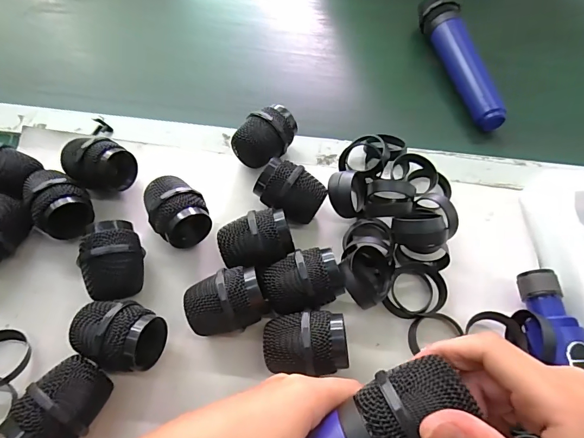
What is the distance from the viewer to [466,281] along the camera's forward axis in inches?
13.41

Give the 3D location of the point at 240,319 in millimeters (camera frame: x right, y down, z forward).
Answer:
(-38, 73, 282)

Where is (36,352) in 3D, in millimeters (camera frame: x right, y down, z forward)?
(-199, 104, 300)

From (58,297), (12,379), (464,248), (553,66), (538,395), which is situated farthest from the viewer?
(553,66)

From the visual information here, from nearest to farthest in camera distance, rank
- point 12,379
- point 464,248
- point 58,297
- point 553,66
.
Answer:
point 12,379
point 58,297
point 464,248
point 553,66

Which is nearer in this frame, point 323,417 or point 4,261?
point 323,417

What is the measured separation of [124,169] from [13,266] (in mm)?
126

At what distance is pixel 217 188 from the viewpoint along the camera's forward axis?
36.8cm

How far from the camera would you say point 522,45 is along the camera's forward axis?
0.526m

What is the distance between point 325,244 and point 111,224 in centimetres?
18.3

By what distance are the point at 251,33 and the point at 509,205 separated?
77.9 cm

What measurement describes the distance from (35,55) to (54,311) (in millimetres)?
680

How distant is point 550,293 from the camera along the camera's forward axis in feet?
0.993

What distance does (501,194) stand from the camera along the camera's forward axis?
1.254 feet

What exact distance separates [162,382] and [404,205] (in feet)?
0.799

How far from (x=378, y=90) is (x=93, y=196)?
14.50 inches

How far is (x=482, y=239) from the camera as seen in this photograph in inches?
14.28

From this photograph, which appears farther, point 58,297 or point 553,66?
point 553,66

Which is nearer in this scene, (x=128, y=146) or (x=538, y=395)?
(x=538, y=395)

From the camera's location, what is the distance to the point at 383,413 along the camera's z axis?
0.182m

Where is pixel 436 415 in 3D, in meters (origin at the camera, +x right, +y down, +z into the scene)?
(0.061, 0.083, 0.163)

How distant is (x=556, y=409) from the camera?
0.168m

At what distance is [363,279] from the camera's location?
0.328m
